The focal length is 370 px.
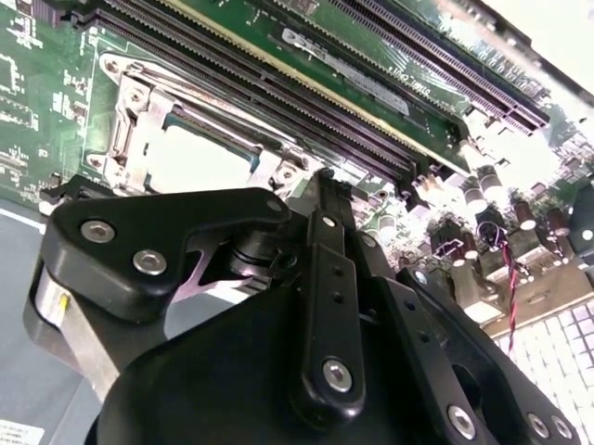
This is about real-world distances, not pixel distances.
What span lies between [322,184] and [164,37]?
0.262 feet

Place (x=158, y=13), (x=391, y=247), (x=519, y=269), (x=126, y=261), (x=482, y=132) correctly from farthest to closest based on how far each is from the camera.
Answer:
(x=391, y=247) > (x=519, y=269) > (x=482, y=132) > (x=158, y=13) > (x=126, y=261)

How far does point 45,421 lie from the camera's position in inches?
6.48

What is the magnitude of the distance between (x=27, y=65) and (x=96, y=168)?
0.052 m

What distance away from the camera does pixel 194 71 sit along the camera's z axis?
0.136 m

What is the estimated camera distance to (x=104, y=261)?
0.068 meters

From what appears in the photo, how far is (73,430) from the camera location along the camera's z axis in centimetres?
16.7

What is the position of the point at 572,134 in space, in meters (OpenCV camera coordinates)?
(0.106, -0.033, 0.139)

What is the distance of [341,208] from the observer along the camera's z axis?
0.143 meters

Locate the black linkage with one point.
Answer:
(325,307)

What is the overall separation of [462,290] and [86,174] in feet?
0.666

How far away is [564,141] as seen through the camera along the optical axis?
0.142 meters

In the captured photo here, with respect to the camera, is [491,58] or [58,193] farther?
[58,193]

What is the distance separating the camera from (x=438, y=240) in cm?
18.2

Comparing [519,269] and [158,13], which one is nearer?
[158,13]

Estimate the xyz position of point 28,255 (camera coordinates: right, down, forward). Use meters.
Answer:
(-0.147, 0.019, 0.201)

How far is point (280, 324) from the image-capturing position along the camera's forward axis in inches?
3.06
